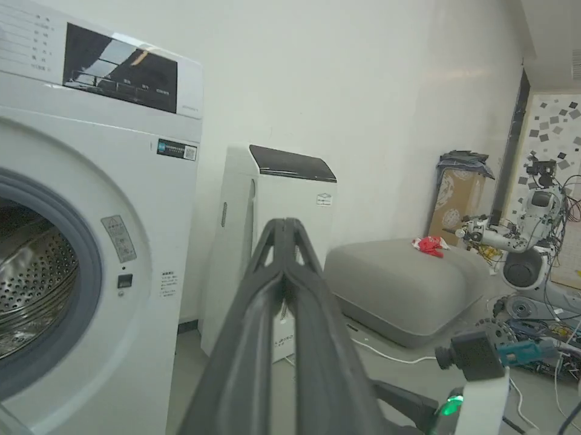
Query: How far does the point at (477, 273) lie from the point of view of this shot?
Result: 5.4 feet
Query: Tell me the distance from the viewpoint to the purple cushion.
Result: There isn't a purple cushion in this view.
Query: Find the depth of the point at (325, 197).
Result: 3.3 feet
